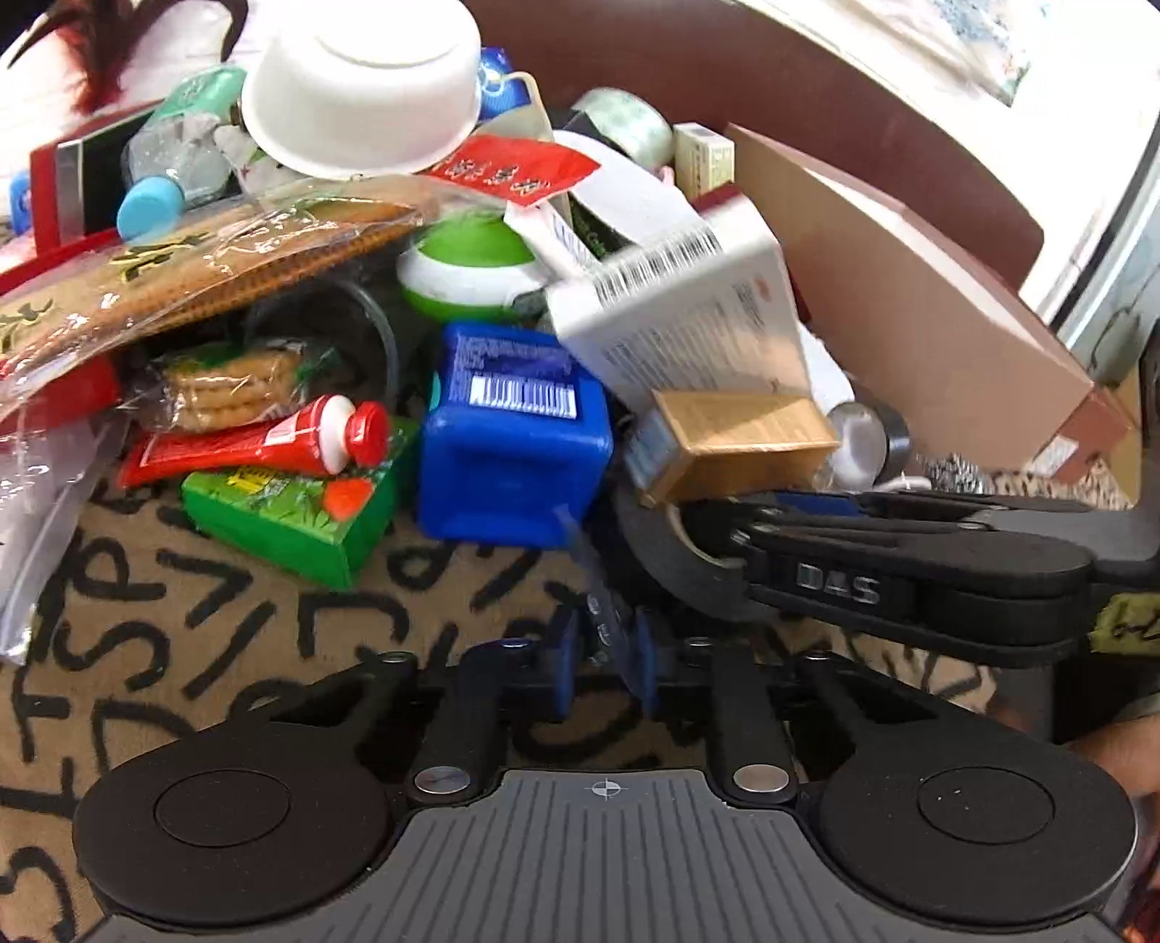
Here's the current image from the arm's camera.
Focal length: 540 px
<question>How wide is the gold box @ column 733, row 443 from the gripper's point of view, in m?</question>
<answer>It's about 0.035 meters across.</answer>
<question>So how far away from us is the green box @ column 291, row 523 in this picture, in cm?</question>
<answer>13.2 centimeters from the camera.</answer>
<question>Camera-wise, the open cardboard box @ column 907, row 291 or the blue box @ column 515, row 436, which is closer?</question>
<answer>The blue box is nearer the lens.</answer>
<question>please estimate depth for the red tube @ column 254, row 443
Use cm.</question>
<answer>I'd estimate 13.2 centimeters.</answer>
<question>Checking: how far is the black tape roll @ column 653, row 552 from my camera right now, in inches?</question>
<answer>I'd estimate 6.9 inches.</answer>
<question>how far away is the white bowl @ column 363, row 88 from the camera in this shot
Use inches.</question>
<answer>It's roughly 5.8 inches from the lens.</answer>
